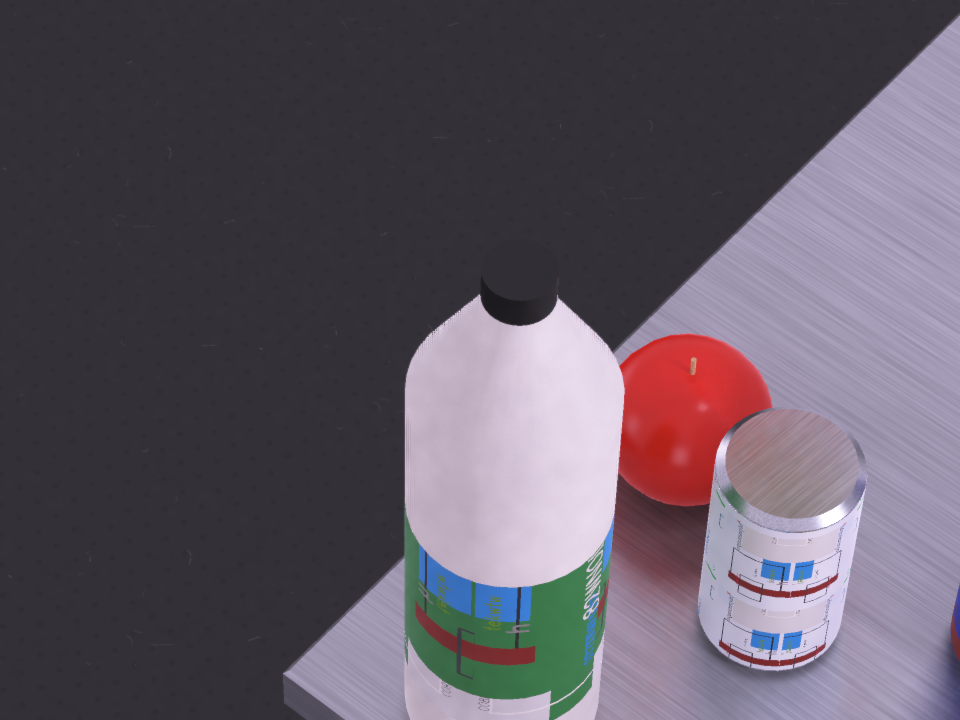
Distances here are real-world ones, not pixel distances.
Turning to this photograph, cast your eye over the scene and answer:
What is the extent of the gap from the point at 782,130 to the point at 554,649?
150.8cm

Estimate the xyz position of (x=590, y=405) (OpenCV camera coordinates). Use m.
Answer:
(0.044, 0.018, 1.418)

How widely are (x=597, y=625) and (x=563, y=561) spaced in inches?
3.20

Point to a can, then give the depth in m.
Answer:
[780,537], 1.546 m

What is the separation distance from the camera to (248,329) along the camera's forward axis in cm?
285.3

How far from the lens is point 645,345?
5.484 feet

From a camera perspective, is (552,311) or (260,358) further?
(260,358)

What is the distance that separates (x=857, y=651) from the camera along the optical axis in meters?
1.645

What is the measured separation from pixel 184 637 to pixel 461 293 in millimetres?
385

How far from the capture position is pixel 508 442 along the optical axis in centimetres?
140.9

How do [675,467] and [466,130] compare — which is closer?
[675,467]

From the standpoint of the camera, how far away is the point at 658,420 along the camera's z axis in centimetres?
163.9

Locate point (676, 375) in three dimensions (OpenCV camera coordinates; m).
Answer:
(0.090, 0.007, 1.645)

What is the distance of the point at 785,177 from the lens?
116.35 inches

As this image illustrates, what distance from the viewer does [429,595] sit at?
1511 millimetres

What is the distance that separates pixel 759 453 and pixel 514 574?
0.148 m

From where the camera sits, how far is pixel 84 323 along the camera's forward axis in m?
2.854
